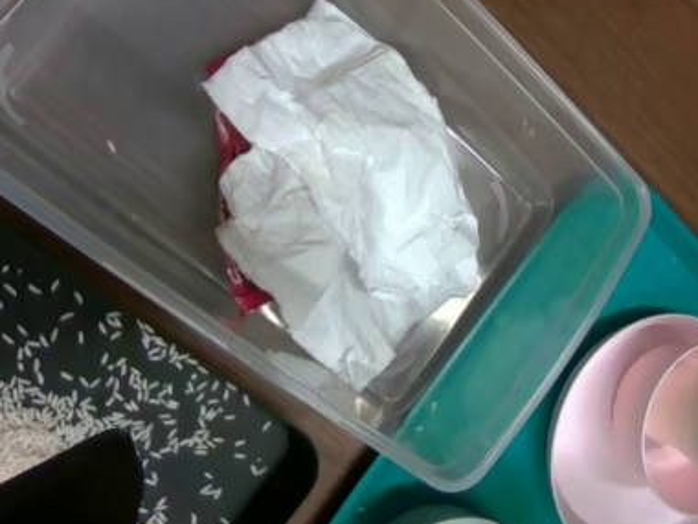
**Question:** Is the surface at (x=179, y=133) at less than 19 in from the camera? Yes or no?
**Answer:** Yes

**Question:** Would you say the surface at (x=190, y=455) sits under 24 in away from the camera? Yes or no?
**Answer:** Yes

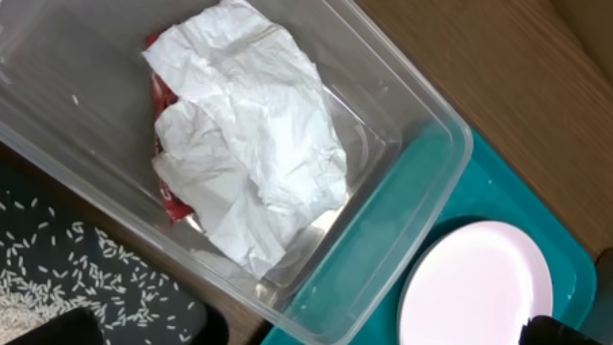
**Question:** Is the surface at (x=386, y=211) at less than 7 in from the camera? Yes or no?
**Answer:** No

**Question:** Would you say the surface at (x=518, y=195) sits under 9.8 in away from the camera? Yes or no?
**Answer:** No

